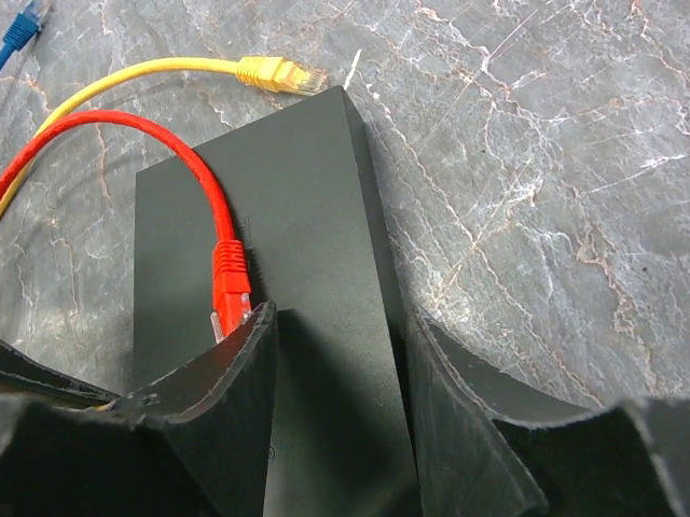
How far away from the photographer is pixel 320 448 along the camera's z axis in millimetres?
135

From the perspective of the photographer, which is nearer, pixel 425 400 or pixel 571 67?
pixel 425 400

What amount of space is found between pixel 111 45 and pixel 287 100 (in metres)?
0.151

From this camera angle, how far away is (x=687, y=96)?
0.489 ft

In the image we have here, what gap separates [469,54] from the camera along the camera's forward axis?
0.185m

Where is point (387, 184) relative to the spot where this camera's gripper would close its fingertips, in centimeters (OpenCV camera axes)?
(1.8, -4.7, 3.3)

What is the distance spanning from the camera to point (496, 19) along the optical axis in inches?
7.29

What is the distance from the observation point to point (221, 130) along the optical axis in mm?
228

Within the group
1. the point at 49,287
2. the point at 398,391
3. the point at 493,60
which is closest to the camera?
the point at 398,391

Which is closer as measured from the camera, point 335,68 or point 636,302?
point 636,302

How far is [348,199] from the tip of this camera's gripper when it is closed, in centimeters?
3.7

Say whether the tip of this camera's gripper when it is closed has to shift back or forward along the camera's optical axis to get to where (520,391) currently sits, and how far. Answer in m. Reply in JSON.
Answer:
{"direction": "back", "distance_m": 0.069}

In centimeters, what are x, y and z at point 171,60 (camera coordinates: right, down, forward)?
(-8.6, -9.9, 23.2)

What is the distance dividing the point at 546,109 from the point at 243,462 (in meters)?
0.151

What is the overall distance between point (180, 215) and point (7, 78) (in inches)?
9.83

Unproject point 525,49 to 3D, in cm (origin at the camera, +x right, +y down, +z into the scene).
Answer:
(6.9, -8.0, 17.7)

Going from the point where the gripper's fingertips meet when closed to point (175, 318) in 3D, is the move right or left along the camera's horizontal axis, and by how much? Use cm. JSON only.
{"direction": "left", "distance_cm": 6.3}

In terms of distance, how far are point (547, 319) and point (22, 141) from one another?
0.323 m

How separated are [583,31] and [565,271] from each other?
9.2cm

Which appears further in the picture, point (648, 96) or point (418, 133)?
point (418, 133)

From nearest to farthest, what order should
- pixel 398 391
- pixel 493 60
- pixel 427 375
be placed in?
pixel 427 375 → pixel 398 391 → pixel 493 60

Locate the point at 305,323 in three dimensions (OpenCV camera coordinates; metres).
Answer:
(-0.012, 0.021, 0.147)

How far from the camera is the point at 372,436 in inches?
5.06

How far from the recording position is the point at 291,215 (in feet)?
0.531

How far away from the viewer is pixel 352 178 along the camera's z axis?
0.511 ft

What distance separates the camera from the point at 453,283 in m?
0.161

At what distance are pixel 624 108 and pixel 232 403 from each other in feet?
0.510
